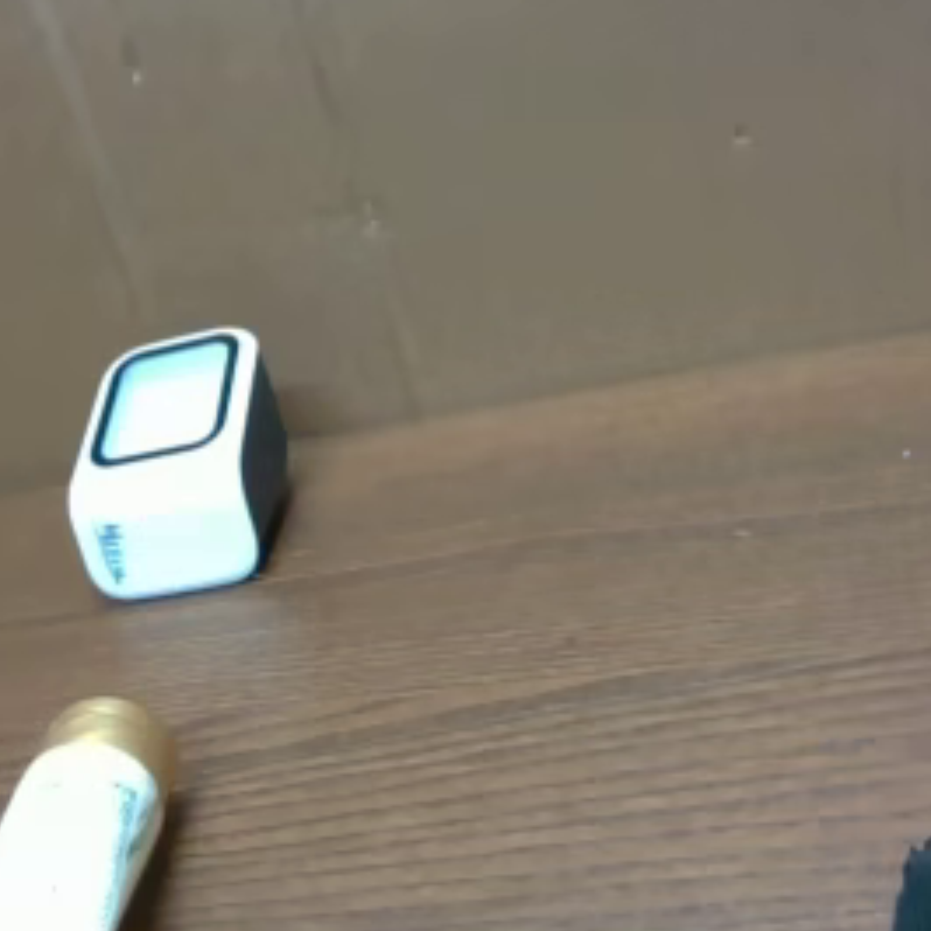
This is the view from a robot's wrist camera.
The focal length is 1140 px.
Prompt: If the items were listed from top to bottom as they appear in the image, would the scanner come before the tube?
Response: yes

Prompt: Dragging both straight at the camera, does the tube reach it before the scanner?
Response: yes

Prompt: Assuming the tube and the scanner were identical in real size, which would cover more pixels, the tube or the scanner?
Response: the tube

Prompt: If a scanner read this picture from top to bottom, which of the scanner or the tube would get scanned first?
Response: the scanner

